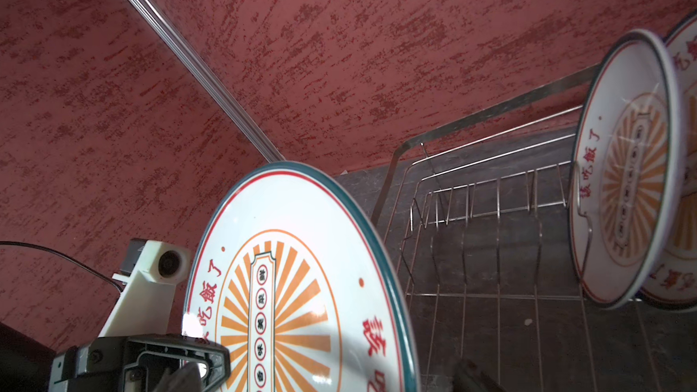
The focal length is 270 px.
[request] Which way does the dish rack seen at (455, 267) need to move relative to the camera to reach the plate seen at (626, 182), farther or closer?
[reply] closer
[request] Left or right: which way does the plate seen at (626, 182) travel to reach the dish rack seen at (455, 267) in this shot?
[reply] left
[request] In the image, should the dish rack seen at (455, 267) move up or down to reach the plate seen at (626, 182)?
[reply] up
